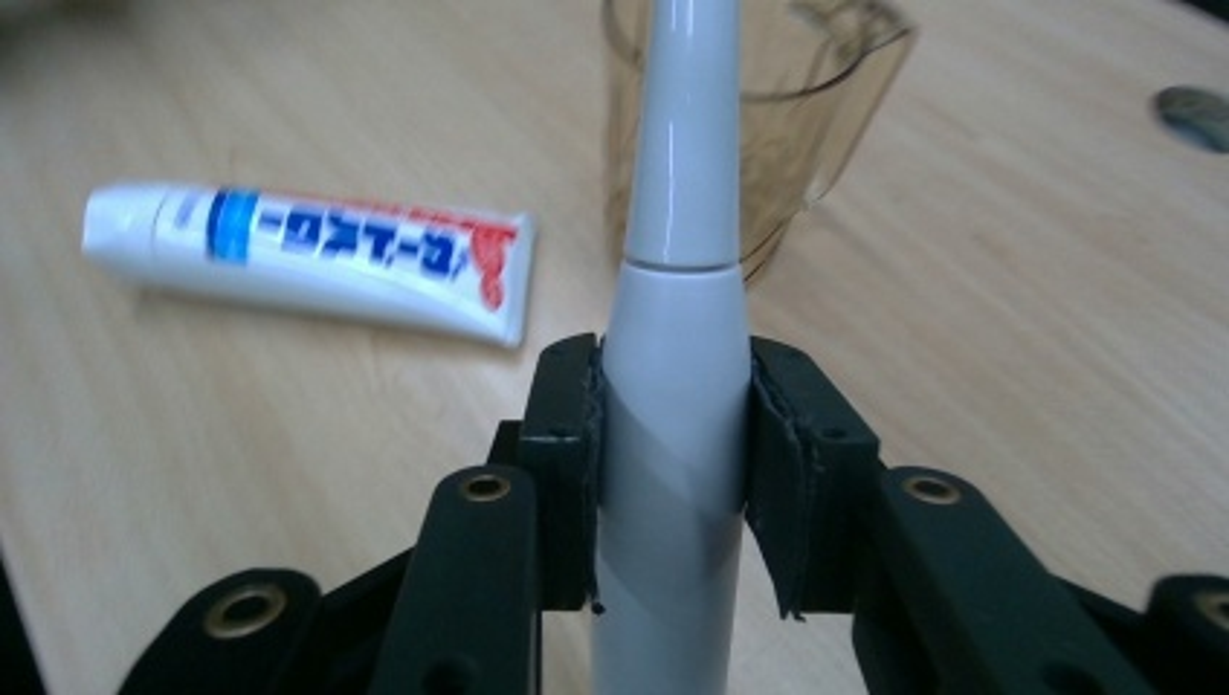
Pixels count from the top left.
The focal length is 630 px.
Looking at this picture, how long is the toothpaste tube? approx. 15.4cm
